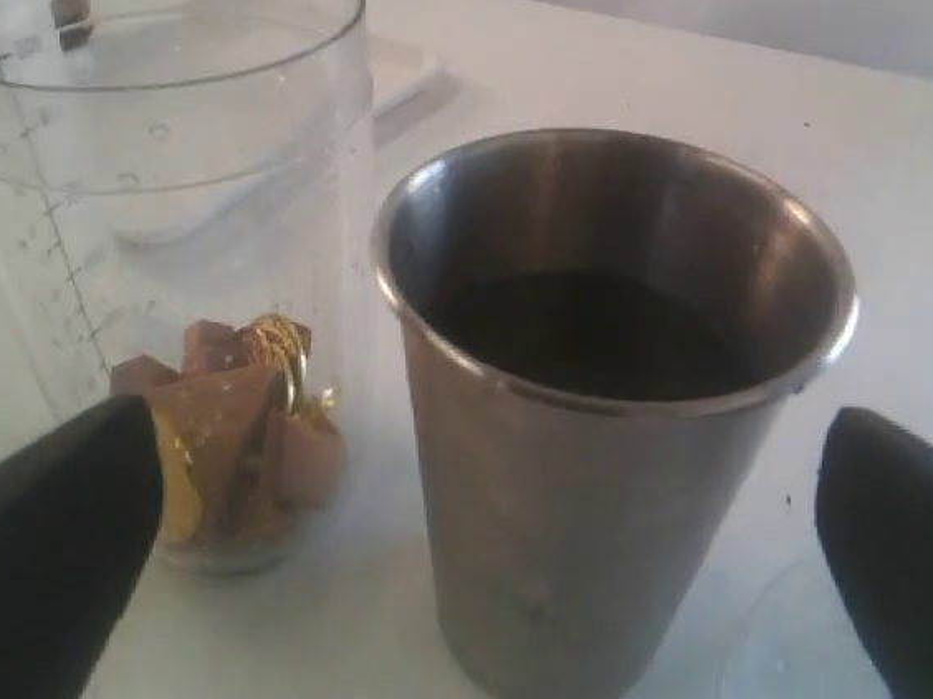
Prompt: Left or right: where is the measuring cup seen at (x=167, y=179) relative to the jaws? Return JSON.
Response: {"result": "left"}

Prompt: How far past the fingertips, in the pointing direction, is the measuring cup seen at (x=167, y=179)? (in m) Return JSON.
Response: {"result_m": 0.054}

